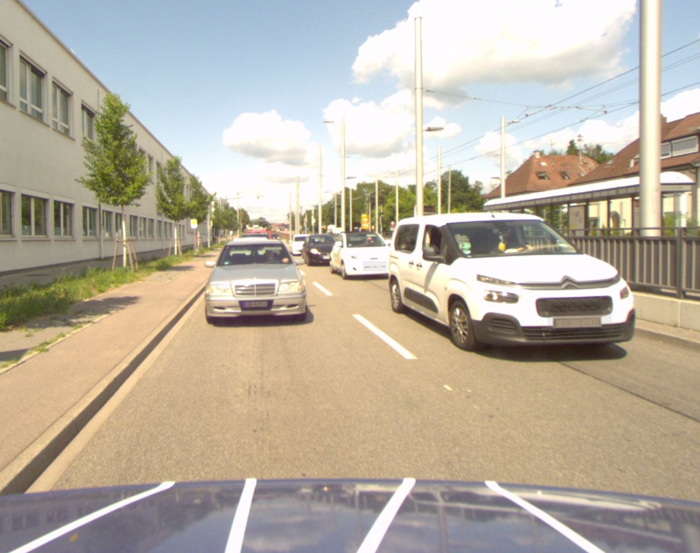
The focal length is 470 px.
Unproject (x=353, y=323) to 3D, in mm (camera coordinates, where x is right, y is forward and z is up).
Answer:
(-22, 8619, -813)

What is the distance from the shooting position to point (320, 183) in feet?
134

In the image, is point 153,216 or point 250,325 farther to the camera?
point 153,216

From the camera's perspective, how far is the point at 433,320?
7153 millimetres

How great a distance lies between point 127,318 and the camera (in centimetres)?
809

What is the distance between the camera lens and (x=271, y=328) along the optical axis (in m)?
8.09

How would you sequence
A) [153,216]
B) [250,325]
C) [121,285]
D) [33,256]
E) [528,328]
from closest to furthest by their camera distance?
[528,328], [250,325], [121,285], [33,256], [153,216]

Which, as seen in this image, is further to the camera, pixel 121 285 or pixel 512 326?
pixel 121 285

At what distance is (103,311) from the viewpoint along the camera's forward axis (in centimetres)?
873

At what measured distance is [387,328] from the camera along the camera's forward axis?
8272 mm

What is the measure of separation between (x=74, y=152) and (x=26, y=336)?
16558 millimetres

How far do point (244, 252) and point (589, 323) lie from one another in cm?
575

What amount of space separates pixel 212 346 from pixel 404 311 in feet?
11.1

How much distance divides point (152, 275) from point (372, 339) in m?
11.5

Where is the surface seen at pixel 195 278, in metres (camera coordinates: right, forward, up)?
(-5.63, 16.17, -0.07)

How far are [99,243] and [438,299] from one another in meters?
21.7

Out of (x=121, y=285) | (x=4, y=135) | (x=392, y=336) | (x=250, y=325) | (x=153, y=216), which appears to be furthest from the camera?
(x=153, y=216)

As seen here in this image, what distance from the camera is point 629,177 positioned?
148 feet

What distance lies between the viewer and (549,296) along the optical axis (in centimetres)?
570

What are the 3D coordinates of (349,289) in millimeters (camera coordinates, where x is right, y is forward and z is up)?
(-142, 13578, -345)

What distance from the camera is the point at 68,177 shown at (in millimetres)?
18637

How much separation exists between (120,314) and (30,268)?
994 cm

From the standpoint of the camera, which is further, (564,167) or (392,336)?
(564,167)
